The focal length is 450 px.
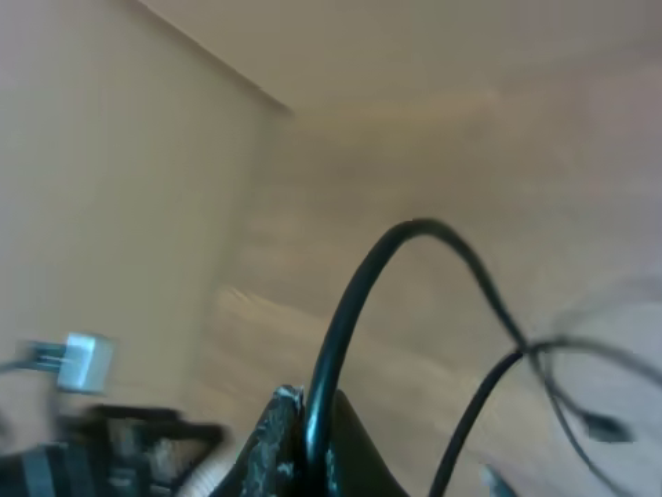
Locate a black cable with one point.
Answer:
(338, 332)

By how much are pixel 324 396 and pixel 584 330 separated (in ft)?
1.445

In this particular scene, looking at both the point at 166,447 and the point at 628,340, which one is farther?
the point at 628,340

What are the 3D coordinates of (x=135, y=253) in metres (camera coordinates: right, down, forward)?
(-0.365, 0.009, 0.827)

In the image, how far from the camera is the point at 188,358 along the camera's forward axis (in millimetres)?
919

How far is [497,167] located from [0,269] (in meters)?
0.752

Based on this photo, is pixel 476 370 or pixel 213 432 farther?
pixel 476 370

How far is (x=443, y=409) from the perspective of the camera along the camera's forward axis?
0.517 m

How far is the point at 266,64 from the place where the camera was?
0.764 m

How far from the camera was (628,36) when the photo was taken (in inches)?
18.07

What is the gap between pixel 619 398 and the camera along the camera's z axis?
0.406 m

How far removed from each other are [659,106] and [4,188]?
0.871m

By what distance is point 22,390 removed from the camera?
72.9cm

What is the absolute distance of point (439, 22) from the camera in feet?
1.736

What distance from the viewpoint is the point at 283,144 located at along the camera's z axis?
936 millimetres

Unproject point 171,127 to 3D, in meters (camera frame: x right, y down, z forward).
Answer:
(-0.303, -0.230, 0.841)

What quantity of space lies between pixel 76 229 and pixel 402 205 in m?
0.550

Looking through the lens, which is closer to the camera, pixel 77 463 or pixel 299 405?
pixel 299 405
